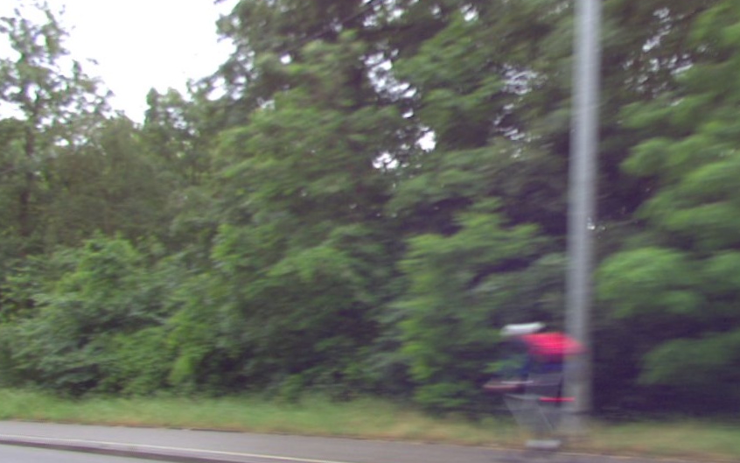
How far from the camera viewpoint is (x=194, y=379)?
2257cm

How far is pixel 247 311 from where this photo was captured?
2148cm

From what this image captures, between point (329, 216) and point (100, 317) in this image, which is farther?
point (100, 317)

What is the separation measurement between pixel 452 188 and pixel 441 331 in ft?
10.2

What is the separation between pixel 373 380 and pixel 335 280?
2781 millimetres

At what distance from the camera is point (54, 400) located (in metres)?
26.7

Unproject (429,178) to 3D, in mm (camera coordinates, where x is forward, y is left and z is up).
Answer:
(18982, -1303, 1096)

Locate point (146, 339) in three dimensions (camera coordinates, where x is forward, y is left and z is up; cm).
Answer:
(2507, 605, -294)

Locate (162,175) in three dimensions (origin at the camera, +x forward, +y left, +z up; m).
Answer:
(41.50, 9.07, 2.29)

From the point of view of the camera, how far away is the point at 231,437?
17.5 metres

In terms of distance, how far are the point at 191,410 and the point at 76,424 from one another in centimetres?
367

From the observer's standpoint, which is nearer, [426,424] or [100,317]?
[426,424]

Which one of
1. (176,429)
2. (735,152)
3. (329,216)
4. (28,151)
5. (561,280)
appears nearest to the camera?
(735,152)

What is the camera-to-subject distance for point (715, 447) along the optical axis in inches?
396

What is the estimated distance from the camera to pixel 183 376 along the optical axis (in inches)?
887

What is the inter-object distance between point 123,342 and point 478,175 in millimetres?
12715

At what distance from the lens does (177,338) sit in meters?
22.7

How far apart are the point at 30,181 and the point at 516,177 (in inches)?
1138

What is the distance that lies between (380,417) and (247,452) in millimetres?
3208

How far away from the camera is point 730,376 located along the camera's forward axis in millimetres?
12515

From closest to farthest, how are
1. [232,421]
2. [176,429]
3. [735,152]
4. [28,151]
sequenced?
1. [735,152]
2. [232,421]
3. [176,429]
4. [28,151]

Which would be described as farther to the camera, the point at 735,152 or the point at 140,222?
the point at 140,222

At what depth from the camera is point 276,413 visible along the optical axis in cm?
1676
